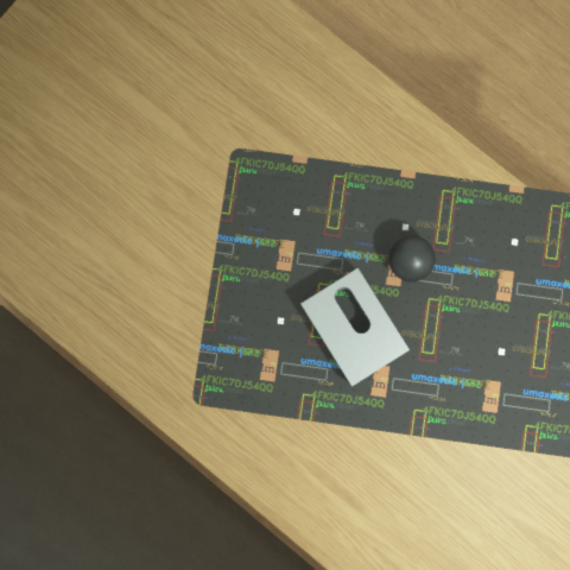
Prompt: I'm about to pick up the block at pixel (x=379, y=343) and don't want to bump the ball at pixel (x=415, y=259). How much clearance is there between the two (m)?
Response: 0.040

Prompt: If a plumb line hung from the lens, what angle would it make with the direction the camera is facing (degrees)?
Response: 7

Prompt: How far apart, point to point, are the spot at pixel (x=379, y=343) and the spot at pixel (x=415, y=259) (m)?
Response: 0.128

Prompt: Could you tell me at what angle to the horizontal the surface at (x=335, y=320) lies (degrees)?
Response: 0

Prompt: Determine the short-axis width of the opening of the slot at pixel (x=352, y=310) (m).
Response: 0.027

